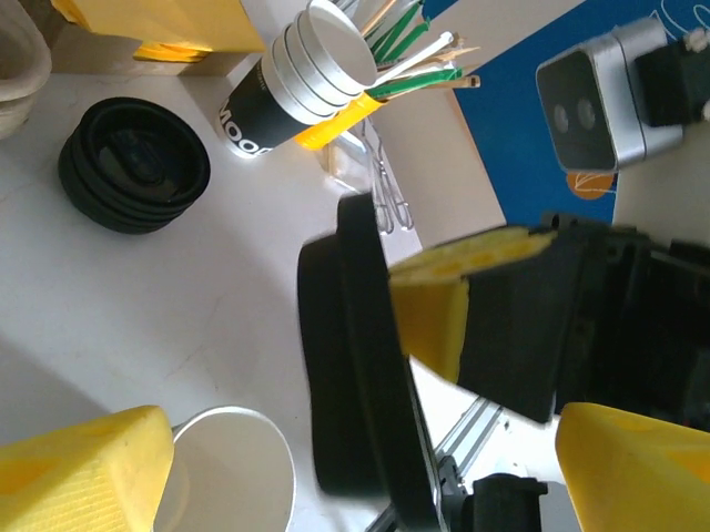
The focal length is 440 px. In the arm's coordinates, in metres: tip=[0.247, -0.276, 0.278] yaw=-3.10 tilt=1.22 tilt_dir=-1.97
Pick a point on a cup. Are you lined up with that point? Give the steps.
Cup: at (233, 477)
Going straight down, the gripper lands at: (2, 498)
Error right in the image ~ 0.106 m
Error up in the image ~ 0.014 m
Image right, in the arm's axes = (cos(yaw), sin(yaw)) = (cos(-3.10), sin(-3.10)) = (-0.999, -0.042)
Image up, in the arm's axes = (-sin(yaw), cos(yaw)) = (0.042, -0.999)
Move = error right * image right + error up * image up = 0.106 * (-0.999, -0.042) + 0.014 * (0.042, -0.999) = (-0.105, -0.018) m
New position = tip + move = (0.247, -0.276) + (-0.105, -0.018) = (0.142, -0.294) m
Length of the move = sqrt((-0.105)**2 + (-0.018)**2) = 0.107 m
Lined up (within 0.02 m)? 0.107 >= 0.02, so no
